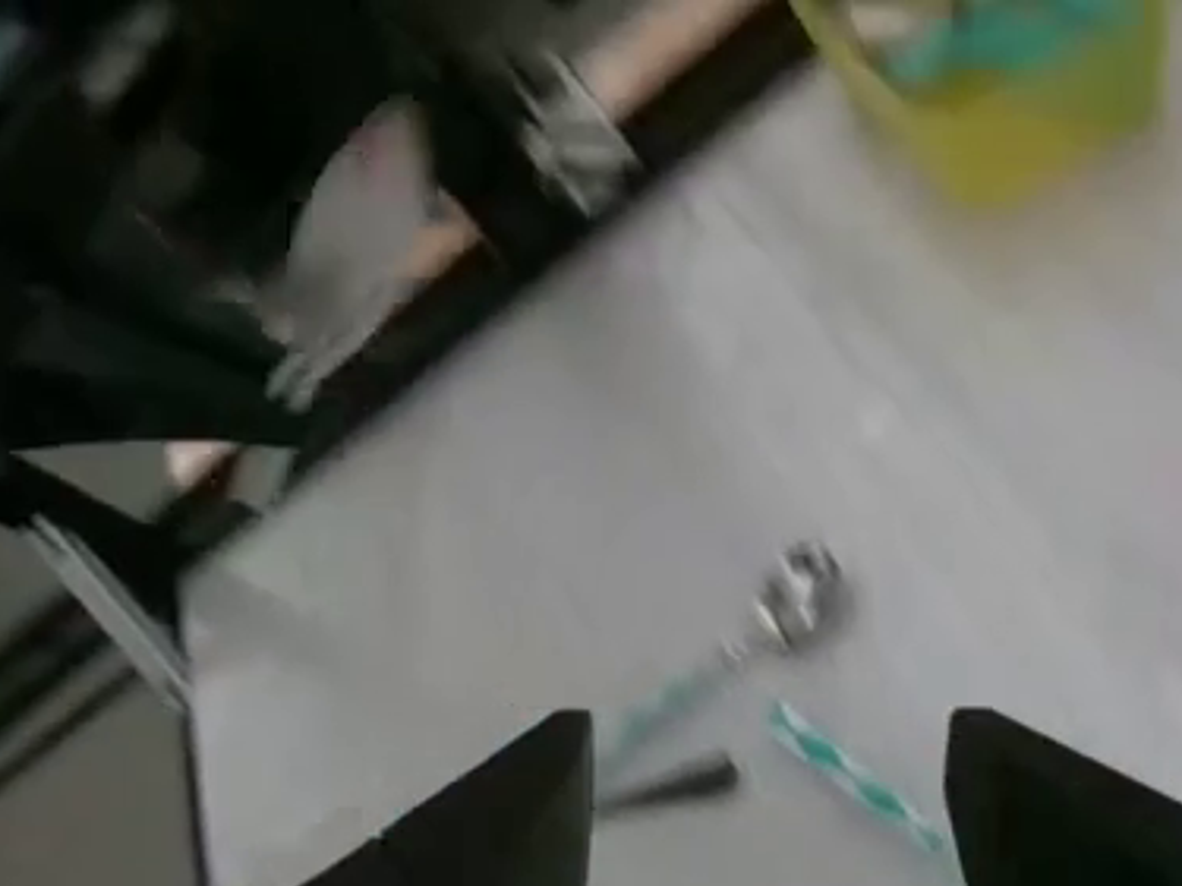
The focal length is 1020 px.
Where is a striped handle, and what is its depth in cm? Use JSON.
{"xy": [802, 739], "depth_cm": 43.3}
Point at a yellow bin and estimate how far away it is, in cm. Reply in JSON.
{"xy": [997, 130], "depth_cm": 47.8}
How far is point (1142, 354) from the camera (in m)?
0.443
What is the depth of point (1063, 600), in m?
0.412
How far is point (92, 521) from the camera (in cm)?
68.7
